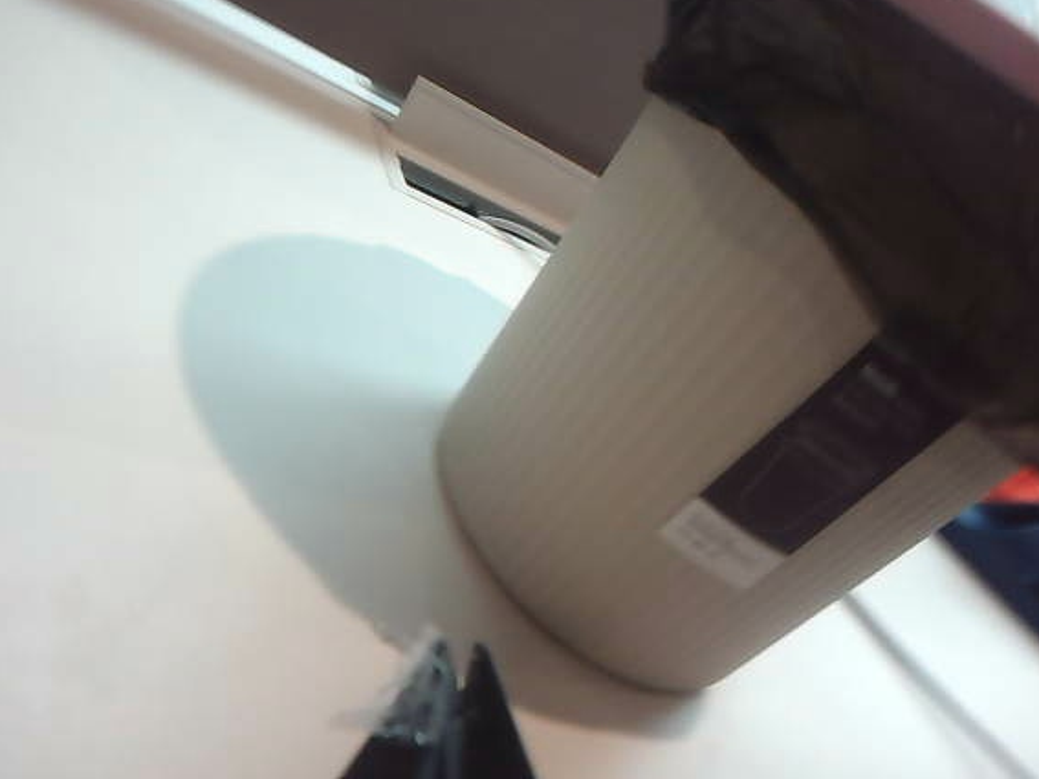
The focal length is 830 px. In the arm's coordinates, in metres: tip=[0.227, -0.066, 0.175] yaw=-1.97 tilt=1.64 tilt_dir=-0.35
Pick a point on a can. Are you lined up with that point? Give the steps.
Can: at (667, 448)
Where the gripper would land if lowered straight down: below the picture
Offset right in the picture ≈ 0.090 m
Offset up in the picture ≈ 0.183 m
Picture right, in the arm's axes = (cos(yaw), sin(yaw)) = (cos(-1.97), sin(-1.97)) = (-0.389, -0.921)
Picture up, in the arm's axes = (-sin(yaw), cos(yaw)) = (0.921, -0.389)
Move = offset right × picture right + offset up × picture up = 0.090 × (-0.389, -0.921) + 0.183 × (0.921, -0.389) = (0.134, -0.154) m
Goal = tip + move = (0.227, -0.066) + (0.134, -0.154) = (0.361, -0.220) m
Distance to move = √(0.134² + (-0.154)²) = 0.204 m
Lined up (within 0.02 m)? 0.204 ≥ 0.02, so no
